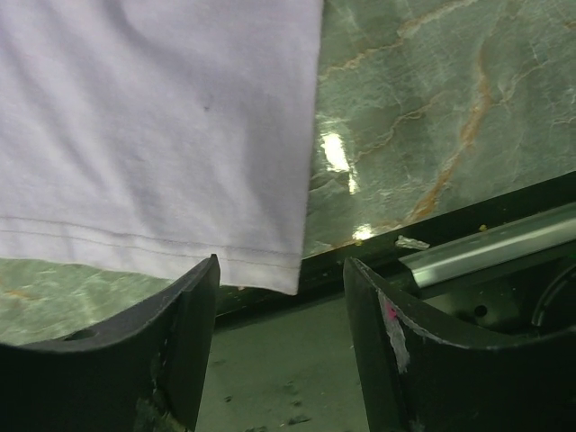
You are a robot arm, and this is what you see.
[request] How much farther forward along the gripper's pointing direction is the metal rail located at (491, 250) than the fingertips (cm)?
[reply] 1.7 centimetres
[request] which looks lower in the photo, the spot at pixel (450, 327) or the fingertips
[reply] The spot at pixel (450, 327)
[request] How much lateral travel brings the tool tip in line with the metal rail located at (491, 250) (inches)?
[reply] Right: 4.1 inches
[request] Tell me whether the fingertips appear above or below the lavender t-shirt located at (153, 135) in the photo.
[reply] Below
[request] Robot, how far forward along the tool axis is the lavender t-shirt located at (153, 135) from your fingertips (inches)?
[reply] 2.0 inches
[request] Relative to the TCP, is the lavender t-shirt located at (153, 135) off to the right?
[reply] No
